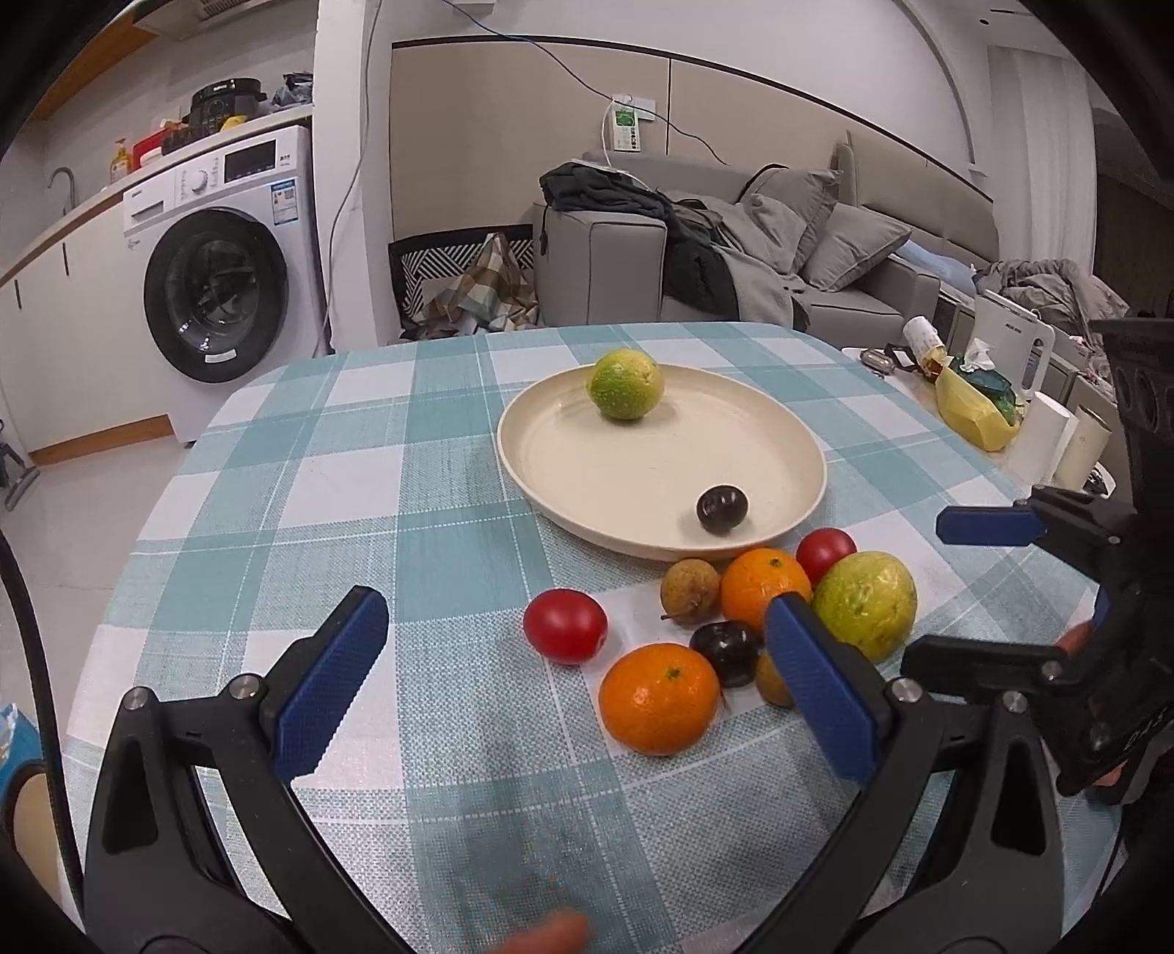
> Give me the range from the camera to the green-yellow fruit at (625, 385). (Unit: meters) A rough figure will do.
0.29
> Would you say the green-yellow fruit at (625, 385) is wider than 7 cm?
No.
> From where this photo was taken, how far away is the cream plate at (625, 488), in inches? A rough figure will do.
10
